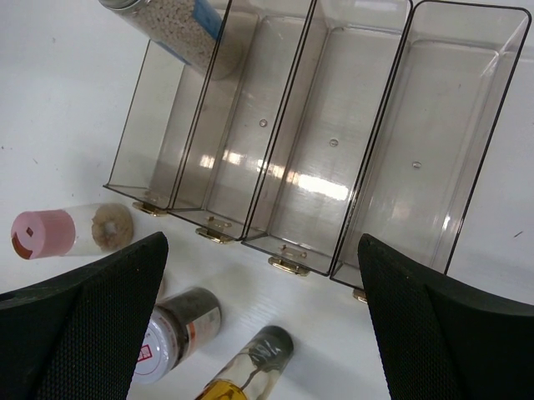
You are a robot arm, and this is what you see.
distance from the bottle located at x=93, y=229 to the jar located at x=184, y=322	15 centimeters.
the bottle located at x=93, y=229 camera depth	35 centimeters.
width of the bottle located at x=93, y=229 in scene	5 centimeters.
